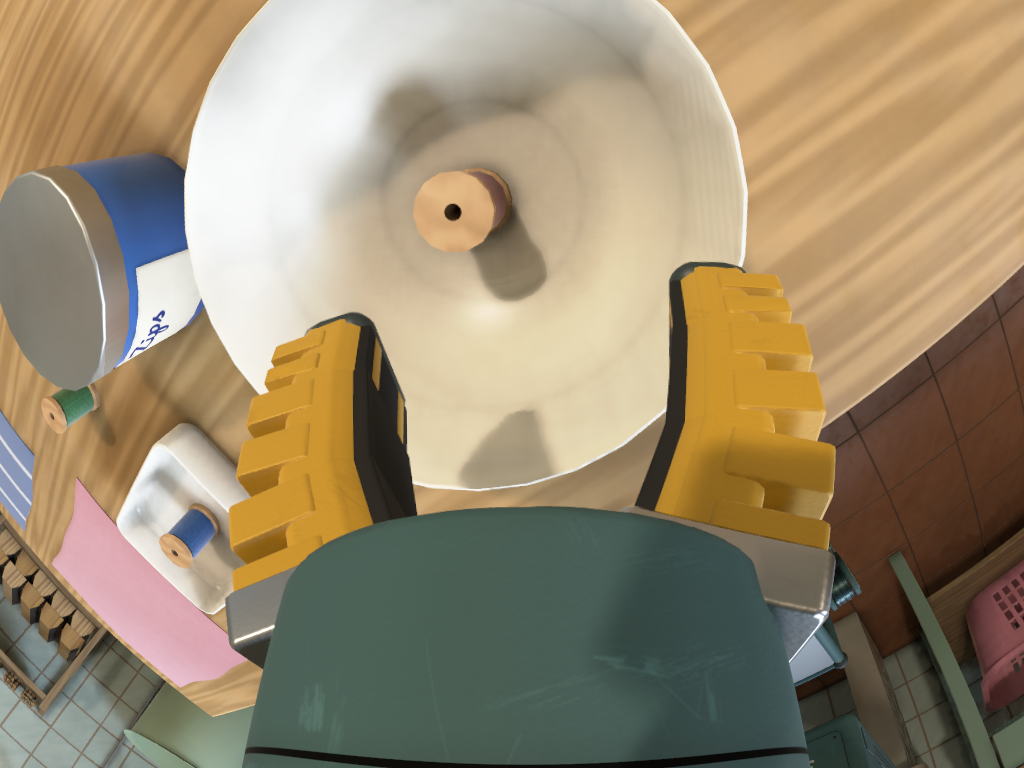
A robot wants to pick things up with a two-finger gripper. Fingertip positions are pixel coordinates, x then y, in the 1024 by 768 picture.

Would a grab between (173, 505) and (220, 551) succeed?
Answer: Yes

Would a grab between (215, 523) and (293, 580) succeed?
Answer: No

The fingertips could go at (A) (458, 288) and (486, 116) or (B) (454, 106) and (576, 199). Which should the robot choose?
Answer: A

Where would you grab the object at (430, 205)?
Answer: [[447, 149], [495, 260]]

